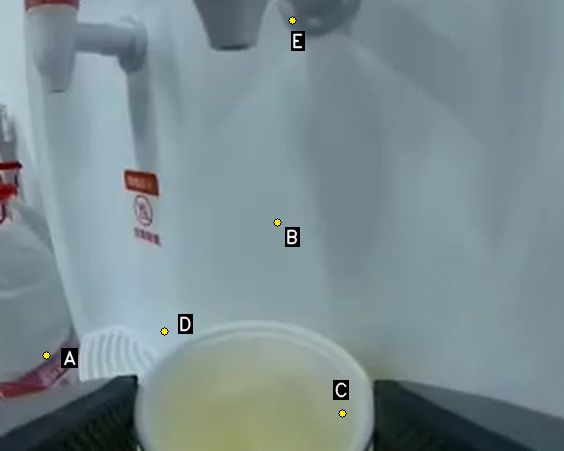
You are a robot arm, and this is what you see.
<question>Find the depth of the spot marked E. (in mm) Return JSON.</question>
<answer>{"result_mm": 88}</answer>
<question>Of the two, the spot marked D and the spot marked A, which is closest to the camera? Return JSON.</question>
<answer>{"result": "spot marked D"}</answer>
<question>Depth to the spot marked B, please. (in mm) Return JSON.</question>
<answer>{"result_mm": 117}</answer>
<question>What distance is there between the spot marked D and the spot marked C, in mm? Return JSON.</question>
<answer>{"result_mm": 134}</answer>
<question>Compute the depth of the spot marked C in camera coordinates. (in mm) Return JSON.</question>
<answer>{"result_mm": 87}</answer>
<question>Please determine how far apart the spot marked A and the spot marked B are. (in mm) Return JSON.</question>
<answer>{"result_mm": 487}</answer>
